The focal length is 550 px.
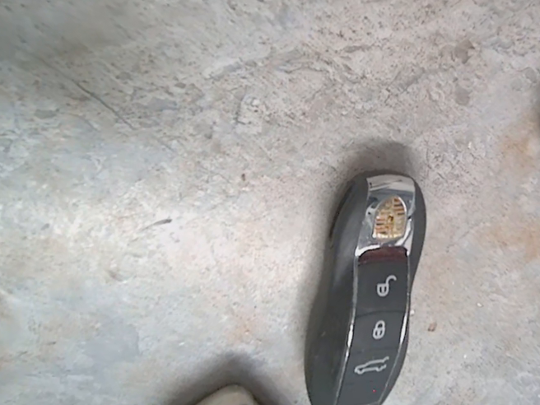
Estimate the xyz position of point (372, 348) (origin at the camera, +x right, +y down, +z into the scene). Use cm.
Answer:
(3.1, 3.9, 16.5)

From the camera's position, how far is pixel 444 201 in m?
0.169

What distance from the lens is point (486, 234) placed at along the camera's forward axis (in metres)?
0.179

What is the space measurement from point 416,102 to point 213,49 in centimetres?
5.7

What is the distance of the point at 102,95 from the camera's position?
0.137 m

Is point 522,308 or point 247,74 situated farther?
point 522,308

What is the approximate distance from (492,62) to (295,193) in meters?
0.067

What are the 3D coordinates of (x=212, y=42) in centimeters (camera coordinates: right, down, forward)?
(-1.3, -3.6, 13.4)

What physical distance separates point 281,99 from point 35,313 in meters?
0.081

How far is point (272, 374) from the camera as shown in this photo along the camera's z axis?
0.189 meters

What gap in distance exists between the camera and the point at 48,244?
0.503ft

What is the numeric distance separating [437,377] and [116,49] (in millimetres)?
154

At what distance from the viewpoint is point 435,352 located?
20.1 cm

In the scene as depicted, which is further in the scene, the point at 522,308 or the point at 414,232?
the point at 522,308

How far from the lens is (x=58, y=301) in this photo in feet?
0.531

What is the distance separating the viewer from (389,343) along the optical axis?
0.543ft

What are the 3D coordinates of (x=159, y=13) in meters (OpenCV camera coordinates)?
(-0.024, -0.041, 0.129)

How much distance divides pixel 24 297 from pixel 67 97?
0.052 m

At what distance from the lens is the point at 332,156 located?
0.155 m

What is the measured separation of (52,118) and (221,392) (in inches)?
3.57
